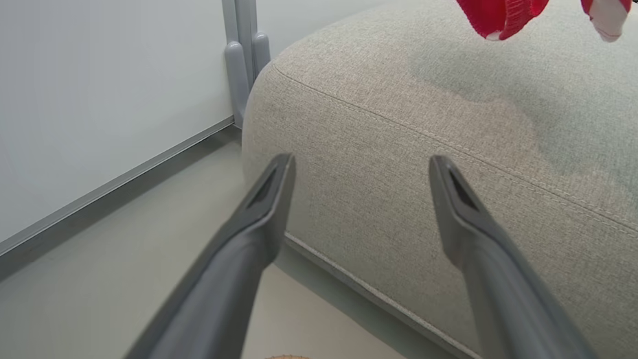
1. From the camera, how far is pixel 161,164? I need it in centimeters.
Approximately 71.6 centimetres.
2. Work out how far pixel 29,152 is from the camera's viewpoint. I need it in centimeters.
It's about 46.0 centimetres away.
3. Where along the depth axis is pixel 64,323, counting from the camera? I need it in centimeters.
Depth: 48.6 centimetres.
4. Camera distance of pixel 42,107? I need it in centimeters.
Pixel 42,107 sits about 44.6 centimetres away.
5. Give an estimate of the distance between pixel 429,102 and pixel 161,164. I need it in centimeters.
Approximately 59.1 centimetres.
